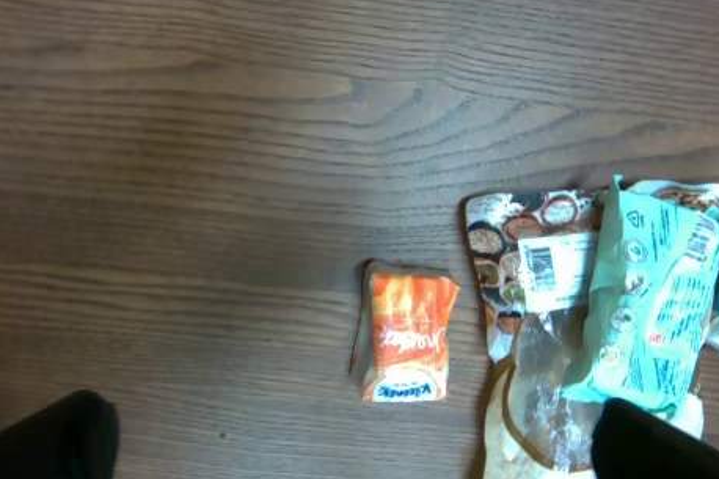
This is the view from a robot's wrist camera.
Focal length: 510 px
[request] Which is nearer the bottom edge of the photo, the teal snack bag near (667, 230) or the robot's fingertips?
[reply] the robot's fingertips
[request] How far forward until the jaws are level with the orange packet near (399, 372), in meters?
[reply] 0.146 meters
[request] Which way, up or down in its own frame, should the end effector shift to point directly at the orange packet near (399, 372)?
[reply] down
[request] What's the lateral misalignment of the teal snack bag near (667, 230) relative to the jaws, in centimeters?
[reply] 16.5 centimeters right
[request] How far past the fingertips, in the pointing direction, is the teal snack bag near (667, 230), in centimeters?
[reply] 16.8 centimeters
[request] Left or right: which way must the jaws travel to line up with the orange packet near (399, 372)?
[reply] right
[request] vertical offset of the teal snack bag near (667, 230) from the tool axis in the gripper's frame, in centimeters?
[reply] 3.9 centimeters down
